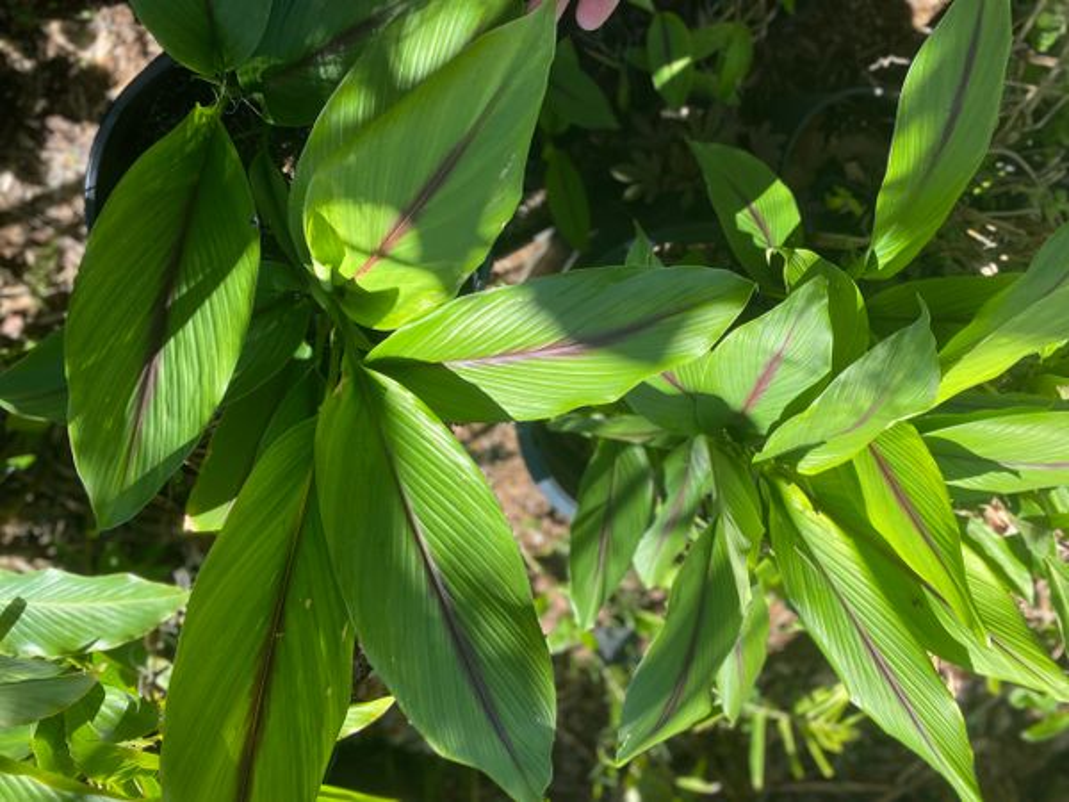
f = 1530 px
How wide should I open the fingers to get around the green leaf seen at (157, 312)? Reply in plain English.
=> The green leaf seen at (157, 312) measures 11.2 cm across.
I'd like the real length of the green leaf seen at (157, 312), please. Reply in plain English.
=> Measured end to end, the green leaf seen at (157, 312) is approximately 28.0 cm.
